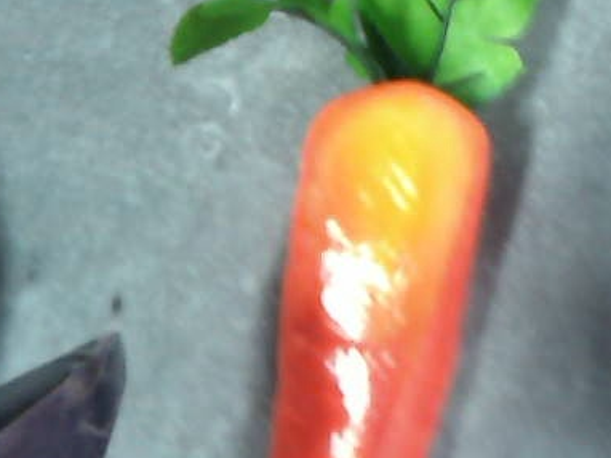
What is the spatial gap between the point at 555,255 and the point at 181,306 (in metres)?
0.089

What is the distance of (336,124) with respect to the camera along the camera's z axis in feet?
0.459

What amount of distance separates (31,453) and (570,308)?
0.110m

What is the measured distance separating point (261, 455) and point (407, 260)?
2.48 inches

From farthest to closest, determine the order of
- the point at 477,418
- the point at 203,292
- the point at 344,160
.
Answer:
the point at 203,292
the point at 477,418
the point at 344,160

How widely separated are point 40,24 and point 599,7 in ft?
0.484

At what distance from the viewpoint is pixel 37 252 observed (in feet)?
0.622

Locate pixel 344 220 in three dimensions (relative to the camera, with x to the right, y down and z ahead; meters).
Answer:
(0.007, -0.002, 0.135)

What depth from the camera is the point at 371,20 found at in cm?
15.4

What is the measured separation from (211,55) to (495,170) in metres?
0.080

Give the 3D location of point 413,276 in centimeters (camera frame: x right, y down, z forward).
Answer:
(2.0, 0.9, 13.3)

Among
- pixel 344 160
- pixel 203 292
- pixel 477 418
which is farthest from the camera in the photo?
pixel 203 292

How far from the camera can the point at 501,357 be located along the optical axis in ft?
0.518

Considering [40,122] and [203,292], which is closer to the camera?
[203,292]

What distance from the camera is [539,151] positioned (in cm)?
16.6

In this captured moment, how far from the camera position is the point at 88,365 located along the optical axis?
4.69 inches

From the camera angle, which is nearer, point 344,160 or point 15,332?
point 344,160

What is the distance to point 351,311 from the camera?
5.23 inches

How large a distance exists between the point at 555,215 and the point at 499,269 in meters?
0.018

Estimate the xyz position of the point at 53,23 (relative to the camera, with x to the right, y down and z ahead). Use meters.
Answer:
(-0.068, -0.056, 0.204)

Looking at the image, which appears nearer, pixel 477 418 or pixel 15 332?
pixel 477 418

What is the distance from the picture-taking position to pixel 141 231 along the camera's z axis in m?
0.185

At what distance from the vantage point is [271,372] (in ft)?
0.556
